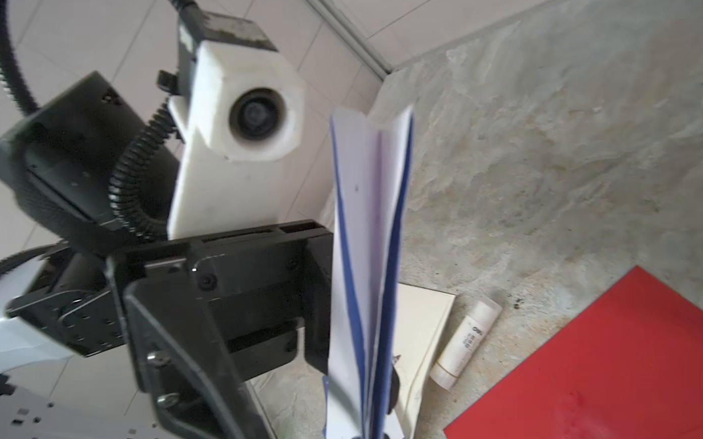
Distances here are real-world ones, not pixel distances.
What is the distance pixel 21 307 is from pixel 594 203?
0.456 meters

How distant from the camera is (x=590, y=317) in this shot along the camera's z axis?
0.882 ft

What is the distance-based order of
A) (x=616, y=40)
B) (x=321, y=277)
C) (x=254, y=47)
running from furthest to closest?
1. (x=616, y=40)
2. (x=321, y=277)
3. (x=254, y=47)

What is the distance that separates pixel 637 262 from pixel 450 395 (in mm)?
201

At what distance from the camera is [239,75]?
0.385ft

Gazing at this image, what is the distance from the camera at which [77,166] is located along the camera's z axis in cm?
17.9

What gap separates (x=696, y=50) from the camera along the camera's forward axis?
31.3cm

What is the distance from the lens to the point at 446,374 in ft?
1.071

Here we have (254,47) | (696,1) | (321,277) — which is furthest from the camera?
(696,1)

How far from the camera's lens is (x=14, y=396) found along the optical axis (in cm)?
33.8

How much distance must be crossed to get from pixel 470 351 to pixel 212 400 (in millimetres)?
290

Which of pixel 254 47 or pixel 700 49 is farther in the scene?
pixel 700 49

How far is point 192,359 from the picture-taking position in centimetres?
10.4

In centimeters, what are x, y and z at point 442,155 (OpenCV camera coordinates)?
(14.0, -8.8, 52.9)

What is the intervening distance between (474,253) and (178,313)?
34.6 cm

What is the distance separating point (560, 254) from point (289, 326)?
27.8 cm

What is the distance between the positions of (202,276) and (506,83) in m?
0.491

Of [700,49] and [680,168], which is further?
[700,49]

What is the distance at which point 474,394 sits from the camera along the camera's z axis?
1.024 ft

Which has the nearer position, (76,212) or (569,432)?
(76,212)

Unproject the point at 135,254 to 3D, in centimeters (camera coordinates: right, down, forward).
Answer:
(-8.5, 1.4, 13.6)

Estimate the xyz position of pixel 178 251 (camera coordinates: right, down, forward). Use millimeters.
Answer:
(-72, 14, 144)

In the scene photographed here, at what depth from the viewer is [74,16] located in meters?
0.622
